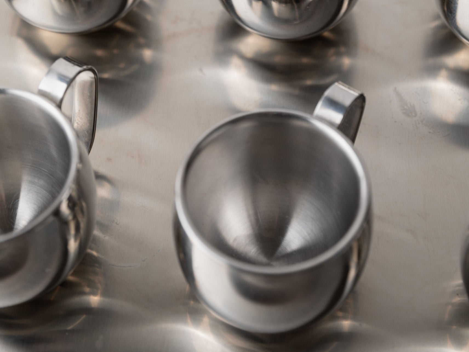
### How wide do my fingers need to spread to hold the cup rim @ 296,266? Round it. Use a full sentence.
A gripper closing on the cup rim @ 296,266 needs an opening of about 3 inches.

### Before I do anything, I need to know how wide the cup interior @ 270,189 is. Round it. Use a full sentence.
The real-world width of the cup interior @ 270,189 is close to 3 inches.

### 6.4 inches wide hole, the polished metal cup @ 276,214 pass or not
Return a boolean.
true

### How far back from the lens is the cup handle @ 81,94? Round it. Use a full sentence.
In camera coordinates, the cup handle @ 81,94 has a depth of 21 inches.

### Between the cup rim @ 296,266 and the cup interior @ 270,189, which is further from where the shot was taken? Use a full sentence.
Between the cup interior @ 270,189 and the cup rim @ 296,266, the object deeper in the scene is the cup interior.

